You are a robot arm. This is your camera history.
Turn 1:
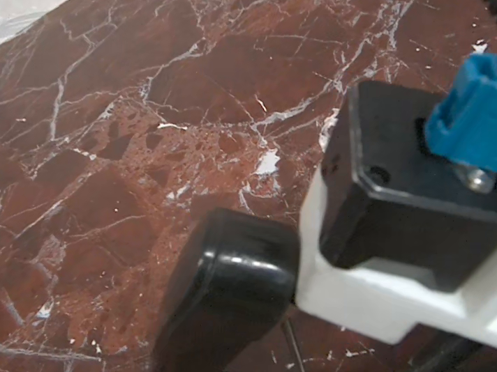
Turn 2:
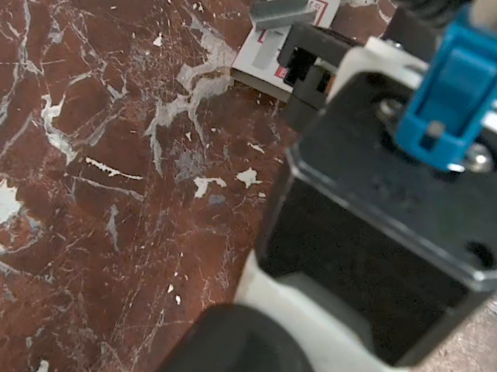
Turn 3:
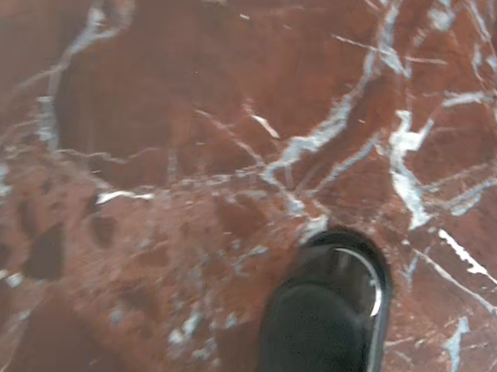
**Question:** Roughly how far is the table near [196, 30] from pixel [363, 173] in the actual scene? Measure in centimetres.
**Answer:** That's roughly 9.7 cm.

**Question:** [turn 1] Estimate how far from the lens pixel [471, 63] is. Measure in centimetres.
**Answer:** Approximately 8.3 cm.

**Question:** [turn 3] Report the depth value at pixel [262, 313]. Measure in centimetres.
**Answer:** Approximately 19.6 cm.

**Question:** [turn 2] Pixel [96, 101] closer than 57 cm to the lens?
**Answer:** Yes.

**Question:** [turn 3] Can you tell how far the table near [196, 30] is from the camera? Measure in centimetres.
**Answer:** Roughly 21.5 cm.

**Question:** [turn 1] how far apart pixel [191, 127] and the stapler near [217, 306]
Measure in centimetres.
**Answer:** Somewhere around 25.3 cm.

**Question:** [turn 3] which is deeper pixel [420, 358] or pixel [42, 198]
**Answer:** Pixel [42, 198] is deeper.

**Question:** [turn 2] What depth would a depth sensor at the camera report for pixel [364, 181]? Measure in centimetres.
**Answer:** Approximately 6.4 cm.

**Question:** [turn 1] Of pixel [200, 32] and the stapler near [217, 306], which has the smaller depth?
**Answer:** The stapler near [217, 306] sits closer.

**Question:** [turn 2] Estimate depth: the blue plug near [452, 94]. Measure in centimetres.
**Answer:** Its depth is about 6.3 cm.

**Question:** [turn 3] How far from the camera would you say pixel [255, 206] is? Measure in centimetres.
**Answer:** 20.1 cm, roughly.

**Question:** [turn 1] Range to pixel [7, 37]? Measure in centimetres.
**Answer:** Maybe 55.6 cm.

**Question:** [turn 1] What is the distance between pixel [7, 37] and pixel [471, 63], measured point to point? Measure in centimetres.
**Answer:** About 60.3 cm, straight-line.

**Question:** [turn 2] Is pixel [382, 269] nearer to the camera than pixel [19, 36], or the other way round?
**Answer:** Pixel [382, 269] is closest.

